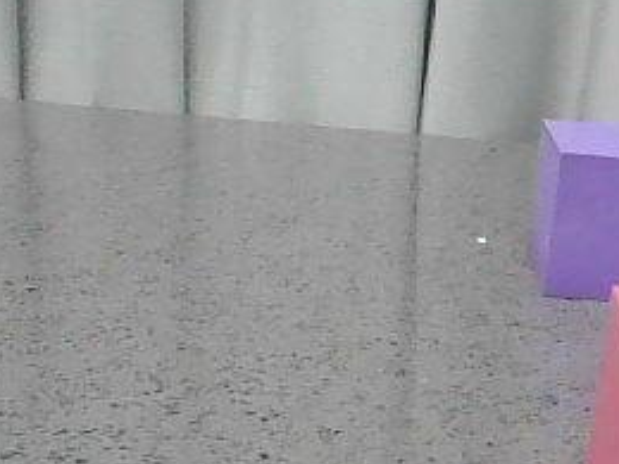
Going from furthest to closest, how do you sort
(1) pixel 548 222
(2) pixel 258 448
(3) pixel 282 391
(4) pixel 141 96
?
(4) pixel 141 96 → (1) pixel 548 222 → (3) pixel 282 391 → (2) pixel 258 448

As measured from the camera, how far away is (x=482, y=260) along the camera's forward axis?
501 mm

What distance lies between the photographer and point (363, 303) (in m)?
0.447

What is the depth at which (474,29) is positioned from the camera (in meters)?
0.698

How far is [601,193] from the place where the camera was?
0.446 metres

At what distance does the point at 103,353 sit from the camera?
396mm

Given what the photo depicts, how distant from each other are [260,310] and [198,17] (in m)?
0.334

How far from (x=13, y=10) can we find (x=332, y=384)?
1.427 ft

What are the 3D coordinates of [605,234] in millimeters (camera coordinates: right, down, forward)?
(116, 1, 451)

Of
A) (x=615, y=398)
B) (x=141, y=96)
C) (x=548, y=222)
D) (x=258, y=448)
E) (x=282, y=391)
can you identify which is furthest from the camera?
(x=141, y=96)

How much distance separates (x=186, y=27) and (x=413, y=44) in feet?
0.452

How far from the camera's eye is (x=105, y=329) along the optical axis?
1.356 ft

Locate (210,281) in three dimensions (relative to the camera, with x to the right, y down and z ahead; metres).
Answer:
(-0.038, 0.020, 0.463)

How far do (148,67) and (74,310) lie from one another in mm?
326

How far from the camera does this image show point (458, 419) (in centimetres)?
35.6

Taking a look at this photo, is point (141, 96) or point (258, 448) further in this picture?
point (141, 96)

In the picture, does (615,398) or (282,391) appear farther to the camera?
(282,391)

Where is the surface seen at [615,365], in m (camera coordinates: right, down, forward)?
(0.077, 0.034, 0.287)

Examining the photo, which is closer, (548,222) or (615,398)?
(615,398)

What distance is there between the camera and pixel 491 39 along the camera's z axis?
705mm

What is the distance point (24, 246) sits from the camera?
0.493 m

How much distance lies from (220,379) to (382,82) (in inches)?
14.81

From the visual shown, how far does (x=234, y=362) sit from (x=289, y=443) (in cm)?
5.9
